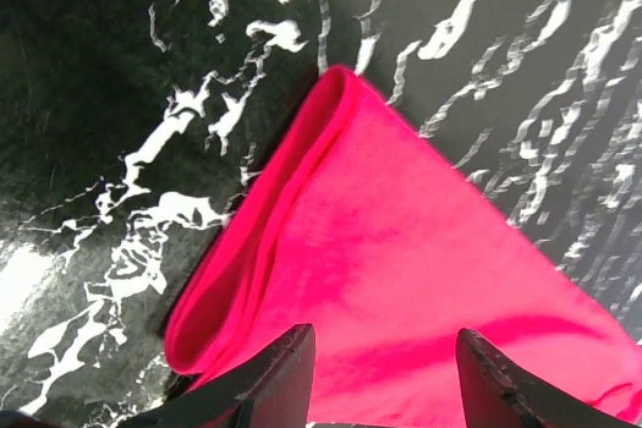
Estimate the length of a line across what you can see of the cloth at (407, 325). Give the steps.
Real span ≈ 16.7 cm
Edge pixels: (316, 421), (505, 223)
Span in the image = √((505 − 316)² + (421 − 223)²) = 274 px
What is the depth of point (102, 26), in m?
0.15
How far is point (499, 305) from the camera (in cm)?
33.9
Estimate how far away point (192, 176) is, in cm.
18.3
